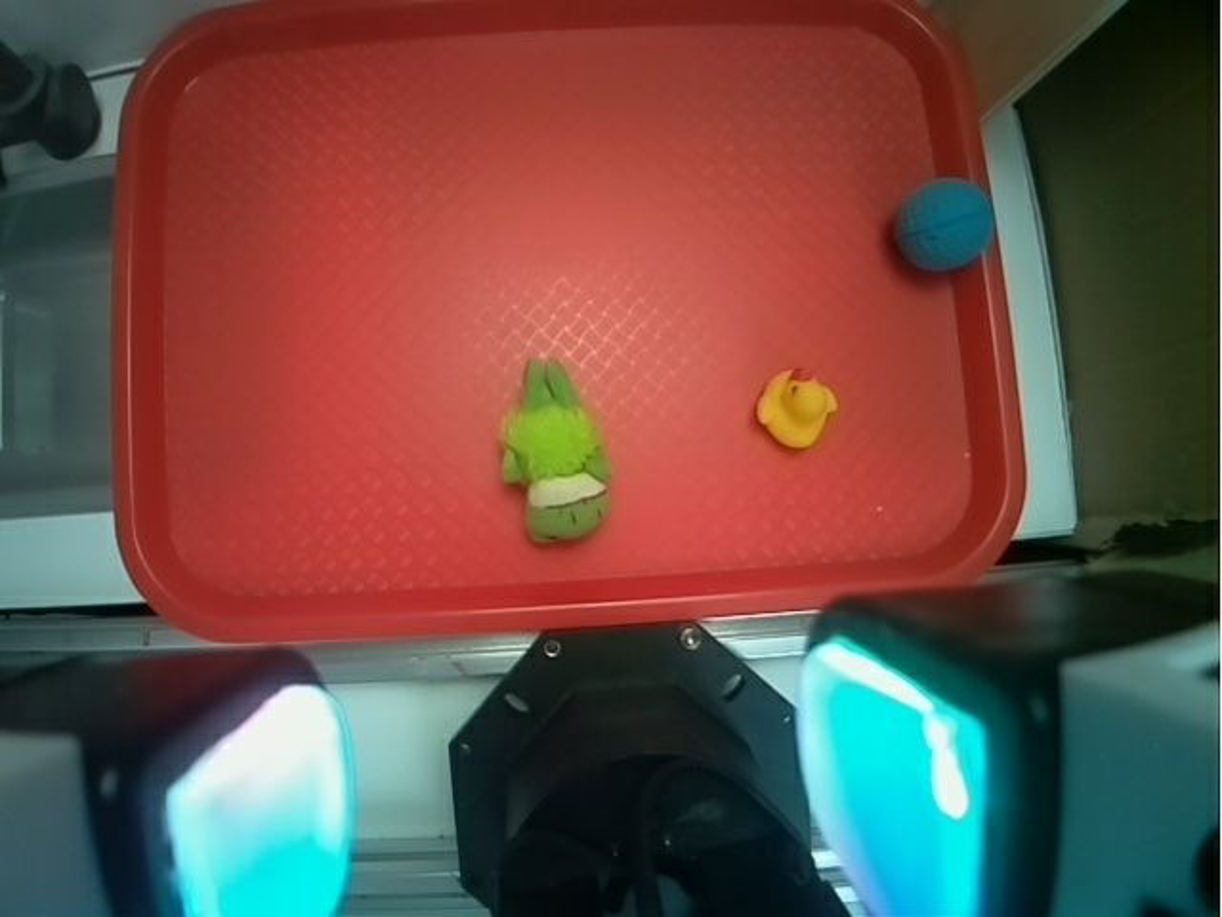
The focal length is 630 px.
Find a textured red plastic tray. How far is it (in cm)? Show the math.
Location: (382, 230)
Edge pixels: (113, 320), (1005, 320)
Size in pixels = 1005 - 113 = 892 px
Actual size ≈ 40.1 cm
Depth = focal length · actual size / size in pixels = 630 · 40.1 / 892 = 28.3 cm
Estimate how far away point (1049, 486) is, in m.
0.295
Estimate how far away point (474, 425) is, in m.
0.283
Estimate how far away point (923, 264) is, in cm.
28.1
